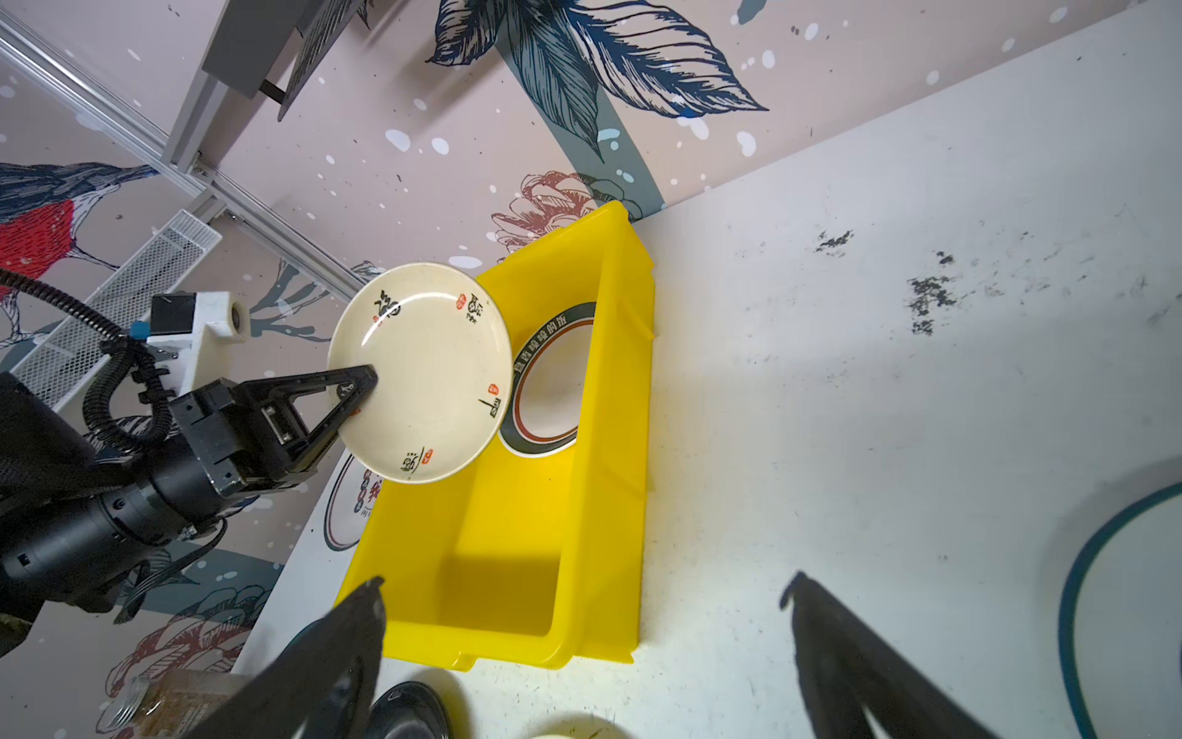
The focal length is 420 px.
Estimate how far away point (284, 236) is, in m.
0.746
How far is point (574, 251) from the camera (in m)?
0.457
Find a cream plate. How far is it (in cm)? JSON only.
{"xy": [420, 324], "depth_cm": 32.2}
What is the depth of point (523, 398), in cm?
46.9
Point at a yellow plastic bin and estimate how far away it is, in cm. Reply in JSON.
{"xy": [506, 550], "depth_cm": 38.4}
